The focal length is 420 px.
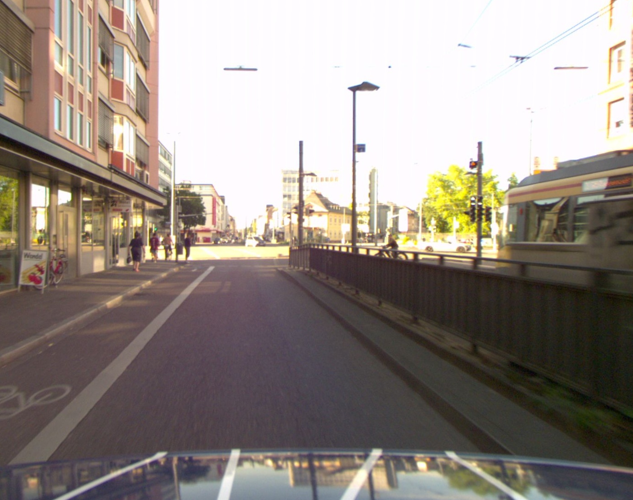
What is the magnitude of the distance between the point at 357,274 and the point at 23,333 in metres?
6.08

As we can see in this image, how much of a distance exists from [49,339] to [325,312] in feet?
16.4

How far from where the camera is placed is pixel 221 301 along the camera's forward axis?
10.2 meters

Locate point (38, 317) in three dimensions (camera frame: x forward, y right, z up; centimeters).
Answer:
(731, -548, -134)

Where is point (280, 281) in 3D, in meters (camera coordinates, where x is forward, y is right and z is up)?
(15.02, -1.48, -1.13)

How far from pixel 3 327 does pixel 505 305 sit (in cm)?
742

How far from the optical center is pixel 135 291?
11.1 meters

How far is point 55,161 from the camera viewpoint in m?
8.62

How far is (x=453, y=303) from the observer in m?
4.80

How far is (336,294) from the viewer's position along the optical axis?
988 cm

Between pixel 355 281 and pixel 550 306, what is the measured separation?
5.07 meters

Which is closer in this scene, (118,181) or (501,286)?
(501,286)

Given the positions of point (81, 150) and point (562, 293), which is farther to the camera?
point (81, 150)

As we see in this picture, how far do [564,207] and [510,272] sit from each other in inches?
437

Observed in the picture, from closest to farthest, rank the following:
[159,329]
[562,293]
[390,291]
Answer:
[562,293] < [390,291] < [159,329]

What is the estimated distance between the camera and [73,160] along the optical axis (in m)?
9.53

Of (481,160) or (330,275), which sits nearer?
(330,275)

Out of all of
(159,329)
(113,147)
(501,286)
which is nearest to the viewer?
(501,286)

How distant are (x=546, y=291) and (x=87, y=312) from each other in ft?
26.3

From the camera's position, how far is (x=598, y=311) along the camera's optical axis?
3011mm

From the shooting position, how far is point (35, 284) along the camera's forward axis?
8962 mm

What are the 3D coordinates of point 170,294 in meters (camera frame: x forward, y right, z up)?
(11.25, -4.22, -1.26)

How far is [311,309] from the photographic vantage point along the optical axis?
368 inches
